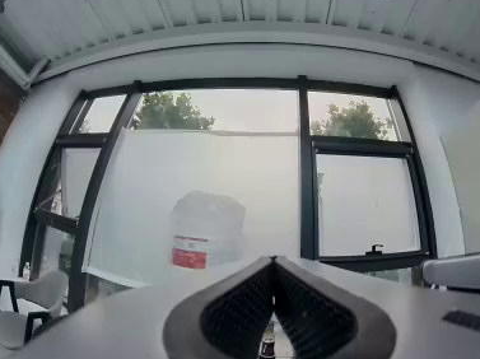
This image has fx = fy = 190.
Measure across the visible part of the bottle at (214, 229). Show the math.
Physical size ≈ 23.9 cm
Edges: (172, 229), (242, 229)
Size in pixels = 242 − 172 = 70 px
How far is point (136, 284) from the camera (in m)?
1.043
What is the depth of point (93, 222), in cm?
119.7
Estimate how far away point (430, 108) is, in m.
1.158
